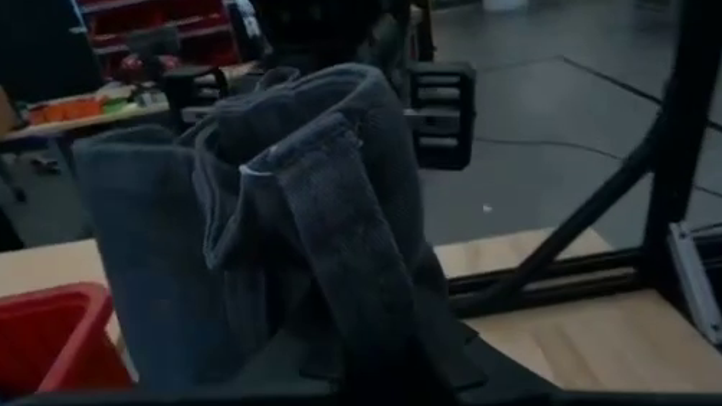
(1) How far into the scene is point (578, 143), counting from the camera? No need to be exact.
Solution: It's 321 cm away.
(2) How far into the scene is point (72, 23), counting from the camera? No need to be exact.
Solution: It's 317 cm away.
(3) How far into the scene is point (676, 298), counting from the camera? No need to be exact.
Solution: It's 64 cm away.
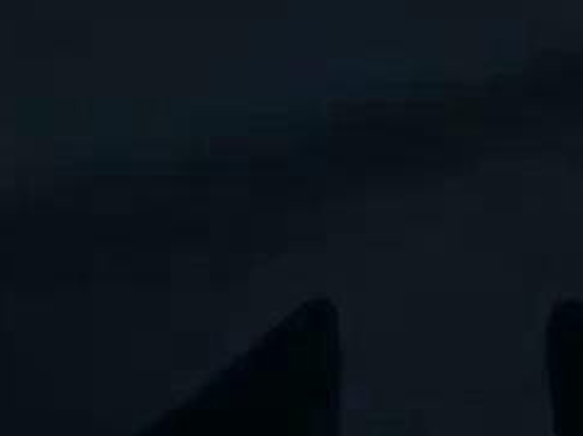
(4) How far into the scene is point (323, 135), counting from the camera? No need to be exact.
Solution: It's 17 cm away.
(5) How far into the scene is point (71, 361), counting from the camera? No need to be exact.
Solution: It's 17 cm away.
(6) How far into the scene is point (169, 334), counting from the camera? No need to be exact.
Solution: It's 17 cm away.
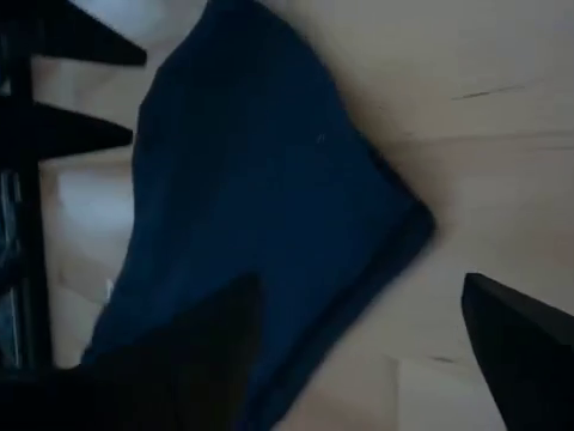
(7) How far into the scene is point (266, 405), counting from the camera? No need to be exact.
Solution: It's 22 cm away.
(8) How far into the scene is point (541, 128), counting from the camera? No need to be exact.
Solution: It's 12 cm away.
(9) How far into the scene is point (244, 380), counting from the camera? No need to be exact.
Solution: It's 9 cm away.
